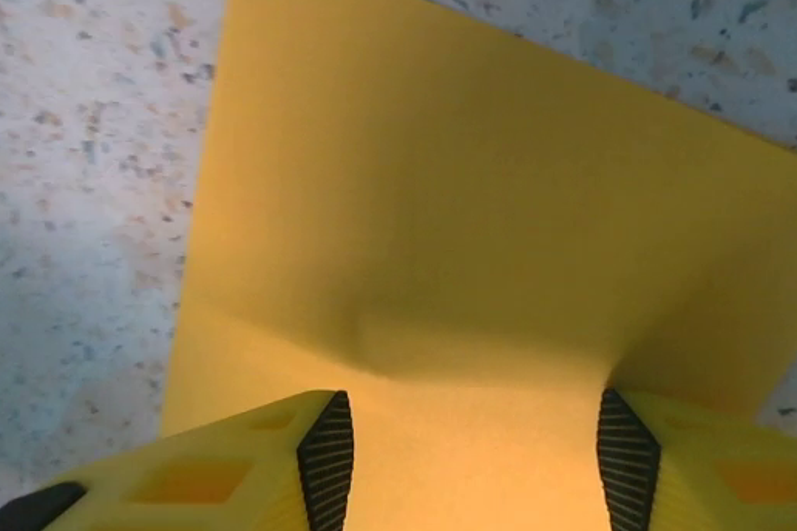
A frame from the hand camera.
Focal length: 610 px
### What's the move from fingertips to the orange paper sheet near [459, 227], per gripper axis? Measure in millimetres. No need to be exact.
3 to the left, 28 up and 12 forward

